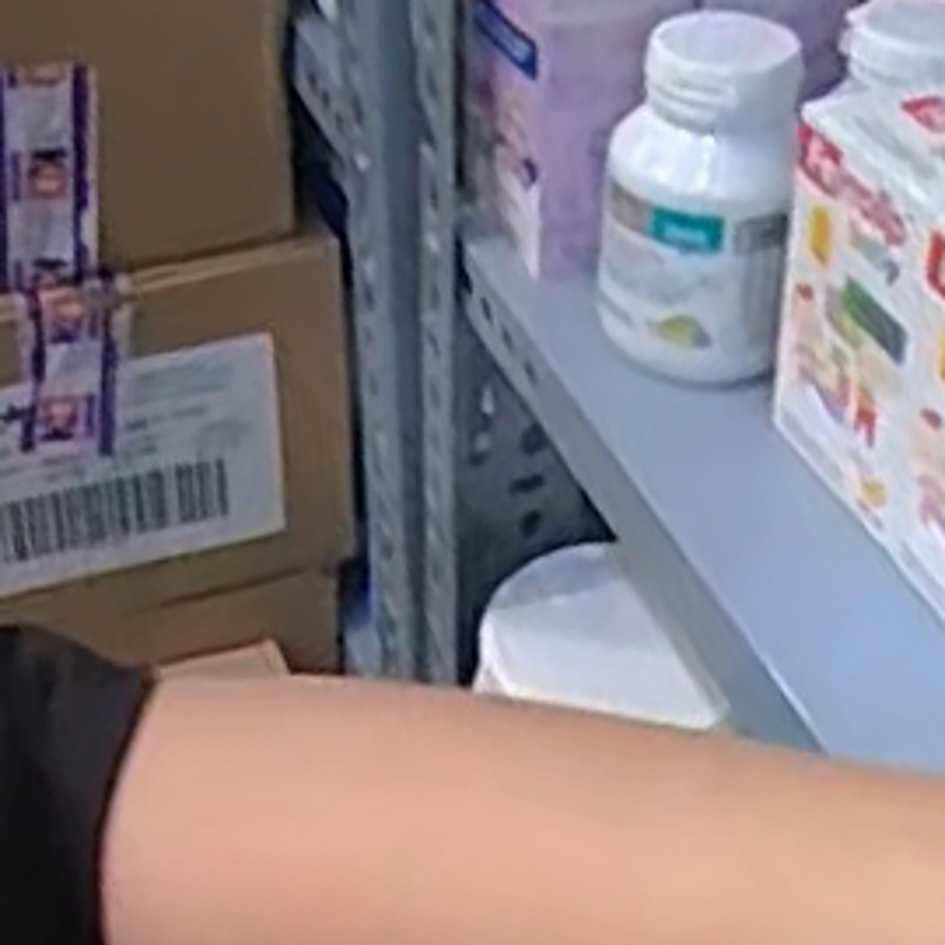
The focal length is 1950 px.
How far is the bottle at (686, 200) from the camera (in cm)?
51.4
